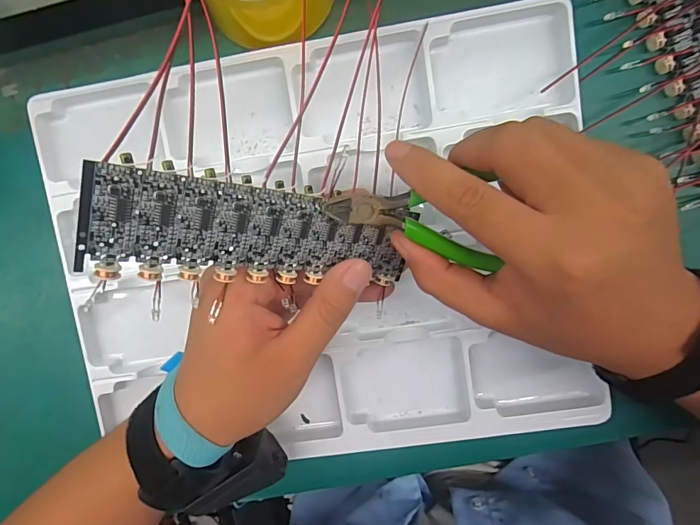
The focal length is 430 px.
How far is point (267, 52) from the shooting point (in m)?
0.279

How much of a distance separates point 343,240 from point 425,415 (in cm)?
16.4

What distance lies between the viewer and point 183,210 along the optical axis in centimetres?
16.8

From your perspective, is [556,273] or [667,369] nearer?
[556,273]

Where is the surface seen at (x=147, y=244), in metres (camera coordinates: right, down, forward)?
(-0.081, -0.007, 0.165)

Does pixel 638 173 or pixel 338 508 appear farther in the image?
pixel 338 508

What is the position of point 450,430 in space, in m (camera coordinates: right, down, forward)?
(0.069, 0.116, 0.301)

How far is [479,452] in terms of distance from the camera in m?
0.490

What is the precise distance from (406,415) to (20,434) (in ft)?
0.993

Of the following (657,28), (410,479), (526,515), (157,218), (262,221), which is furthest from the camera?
(410,479)

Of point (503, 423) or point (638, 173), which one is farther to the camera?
point (503, 423)

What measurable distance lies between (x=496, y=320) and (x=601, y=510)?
310 mm

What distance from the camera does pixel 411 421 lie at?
31.4 centimetres

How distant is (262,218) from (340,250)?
0.049m

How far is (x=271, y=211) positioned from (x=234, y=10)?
157 millimetres

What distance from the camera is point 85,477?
0.266m

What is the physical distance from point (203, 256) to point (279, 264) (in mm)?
38

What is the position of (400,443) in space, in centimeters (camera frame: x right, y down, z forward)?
(3.4, 12.7, 30.2)

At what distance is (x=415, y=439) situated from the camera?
0.302m

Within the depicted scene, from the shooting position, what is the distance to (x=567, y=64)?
0.280m

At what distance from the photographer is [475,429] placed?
29.9 centimetres

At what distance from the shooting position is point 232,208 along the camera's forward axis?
17.9 centimetres

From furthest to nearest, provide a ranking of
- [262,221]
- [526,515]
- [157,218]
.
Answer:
[526,515]
[262,221]
[157,218]
